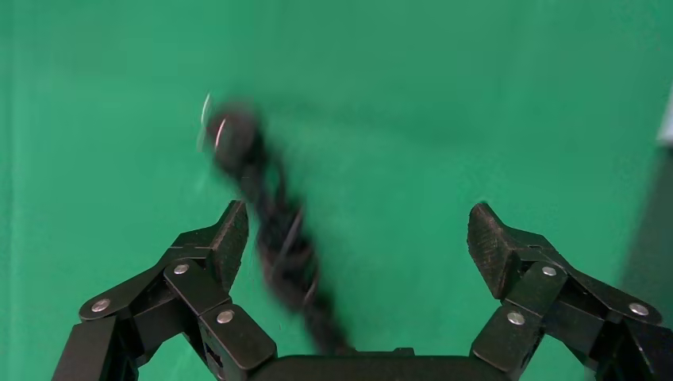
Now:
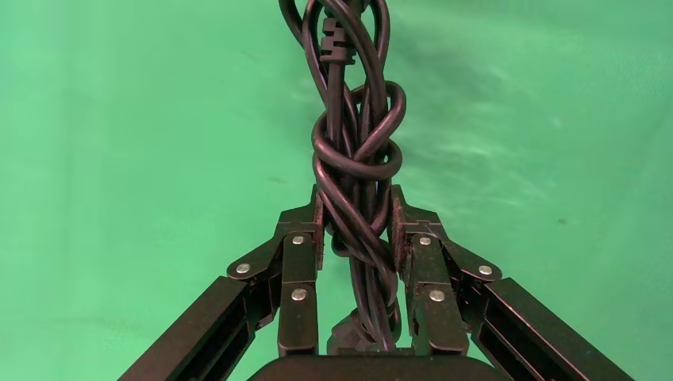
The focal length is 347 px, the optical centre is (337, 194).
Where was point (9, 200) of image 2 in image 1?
out of view
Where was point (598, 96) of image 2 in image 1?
[441, 198]
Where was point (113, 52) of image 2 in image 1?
[32, 152]
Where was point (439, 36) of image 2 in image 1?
[310, 148]
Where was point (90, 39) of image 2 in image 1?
[11, 140]
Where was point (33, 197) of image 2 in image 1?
out of view
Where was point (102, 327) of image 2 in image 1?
out of view
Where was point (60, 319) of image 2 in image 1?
out of view
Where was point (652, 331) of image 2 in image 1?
out of view
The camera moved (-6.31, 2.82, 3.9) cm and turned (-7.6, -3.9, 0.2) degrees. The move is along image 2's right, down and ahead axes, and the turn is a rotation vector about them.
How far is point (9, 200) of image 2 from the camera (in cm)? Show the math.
Same point in image 1: out of view, so can't triangulate
Depth by eye ≈ 27.3 cm
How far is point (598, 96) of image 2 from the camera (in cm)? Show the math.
Same point in image 1: (441, 198)
Lens distortion: small
Corrected for the turn = (441, 198) rotated by (7.6, 3.9, -0.2) degrees = (468, 151)
Disparity in x = 468 − 598 = -130 px
Pixels from centre = 468 − 337 = 131 px
Depth = (focal length × move right − pixels from centre × move ahead) / disparity = (347 × (-6.31) − 131 × 3.9) / (-130) = (-2189.57 − 510.9) / (-130) = -2700.47 / (-130) = 20.8 cm
